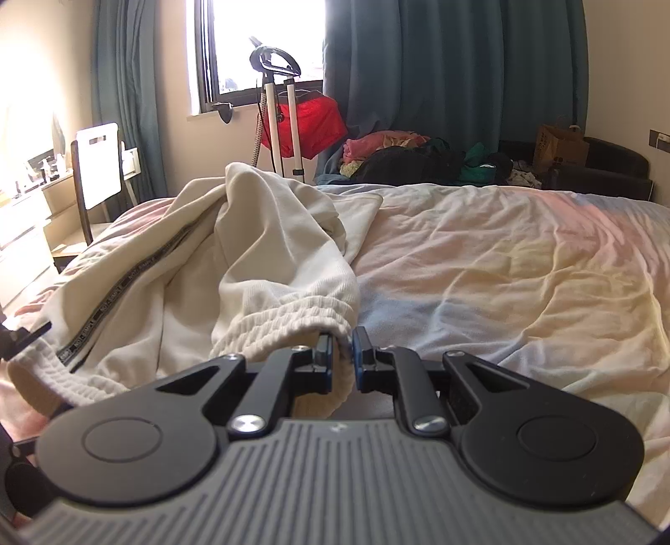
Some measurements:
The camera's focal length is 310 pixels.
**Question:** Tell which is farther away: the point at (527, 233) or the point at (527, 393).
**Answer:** the point at (527, 233)

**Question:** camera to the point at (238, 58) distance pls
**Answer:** 151.0 cm

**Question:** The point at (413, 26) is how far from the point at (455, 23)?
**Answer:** 22.6 cm

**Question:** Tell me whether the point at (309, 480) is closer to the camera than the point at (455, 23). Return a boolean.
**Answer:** true

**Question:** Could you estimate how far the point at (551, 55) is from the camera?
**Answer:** 117.2 cm

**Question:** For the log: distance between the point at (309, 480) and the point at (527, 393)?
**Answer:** 5.3 cm

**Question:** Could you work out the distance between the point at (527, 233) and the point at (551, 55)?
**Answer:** 158.2 cm

